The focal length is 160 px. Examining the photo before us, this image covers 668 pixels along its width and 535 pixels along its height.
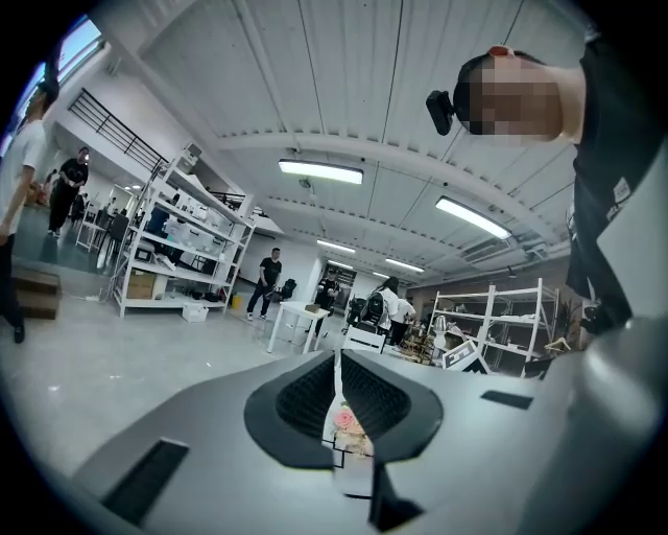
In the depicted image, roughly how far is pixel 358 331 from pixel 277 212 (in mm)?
4137

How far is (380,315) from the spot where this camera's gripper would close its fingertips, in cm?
195.4

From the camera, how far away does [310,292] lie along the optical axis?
5332mm

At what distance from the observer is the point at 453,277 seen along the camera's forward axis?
3.997 metres

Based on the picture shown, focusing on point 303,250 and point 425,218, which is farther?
point 303,250

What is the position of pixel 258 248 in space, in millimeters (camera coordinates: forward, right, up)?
(5781, -3059, 879)

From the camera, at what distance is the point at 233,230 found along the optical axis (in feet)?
9.967

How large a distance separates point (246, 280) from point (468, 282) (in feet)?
24.964

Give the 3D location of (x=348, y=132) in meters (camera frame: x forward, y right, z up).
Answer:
(1.488, 0.138, 1.619)

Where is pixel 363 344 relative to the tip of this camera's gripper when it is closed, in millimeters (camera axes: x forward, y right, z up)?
(1342, 262, -672)

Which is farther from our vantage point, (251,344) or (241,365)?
(251,344)

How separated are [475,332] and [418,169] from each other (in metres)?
3.490

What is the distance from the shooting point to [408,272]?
15.039 ft

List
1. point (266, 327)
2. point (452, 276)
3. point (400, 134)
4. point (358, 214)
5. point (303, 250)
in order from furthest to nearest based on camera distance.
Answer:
point (303, 250) → point (452, 276) → point (358, 214) → point (266, 327) → point (400, 134)

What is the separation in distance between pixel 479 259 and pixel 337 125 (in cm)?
355.4

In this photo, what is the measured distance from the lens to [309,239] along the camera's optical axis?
534.8cm

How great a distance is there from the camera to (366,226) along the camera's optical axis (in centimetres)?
353.0

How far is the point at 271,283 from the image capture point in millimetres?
3264

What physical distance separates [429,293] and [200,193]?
6.284 m

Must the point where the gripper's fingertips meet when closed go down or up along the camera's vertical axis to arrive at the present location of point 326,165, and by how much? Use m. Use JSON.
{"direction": "up", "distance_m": 1.353}

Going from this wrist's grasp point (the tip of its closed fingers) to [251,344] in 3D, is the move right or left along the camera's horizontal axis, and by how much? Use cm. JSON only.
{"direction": "left", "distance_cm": 124.7}

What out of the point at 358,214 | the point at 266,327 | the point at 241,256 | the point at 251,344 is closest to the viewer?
the point at 251,344

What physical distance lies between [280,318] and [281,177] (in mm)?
2588

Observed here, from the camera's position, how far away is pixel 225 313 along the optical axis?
2667 mm

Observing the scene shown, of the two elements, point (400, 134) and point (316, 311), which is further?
point (316, 311)

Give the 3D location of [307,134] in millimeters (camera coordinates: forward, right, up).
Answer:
(1614, -366, 1732)

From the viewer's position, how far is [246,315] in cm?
310.4
